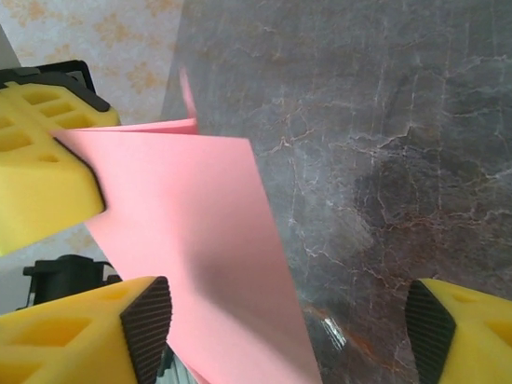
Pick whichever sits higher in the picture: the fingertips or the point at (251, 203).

In the picture, the point at (251, 203) appears higher than the fingertips.

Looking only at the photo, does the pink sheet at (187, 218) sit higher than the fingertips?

Yes.

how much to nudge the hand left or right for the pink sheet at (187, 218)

Looks like 2.6 centimetres to the left.

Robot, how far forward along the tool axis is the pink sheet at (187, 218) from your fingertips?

0.8 centimetres ahead.

